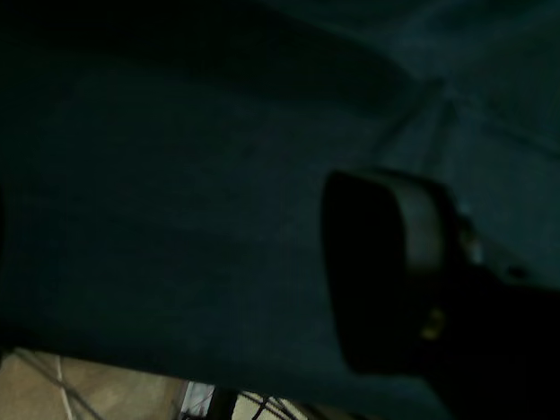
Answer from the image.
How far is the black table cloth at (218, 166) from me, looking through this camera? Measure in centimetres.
23.6
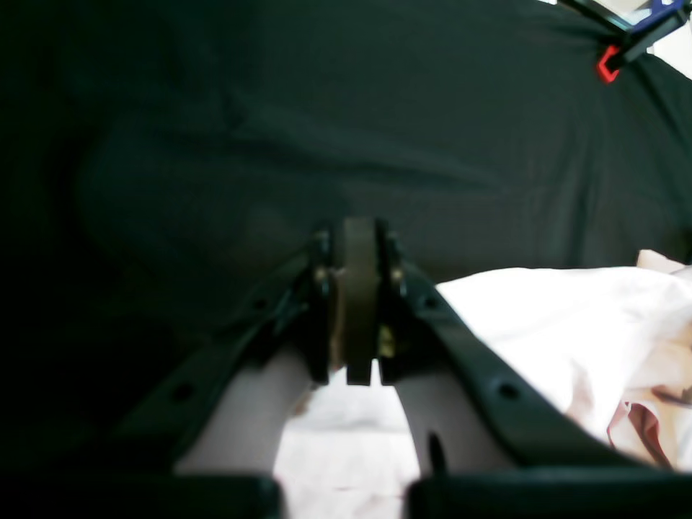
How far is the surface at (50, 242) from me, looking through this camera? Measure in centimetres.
22.5
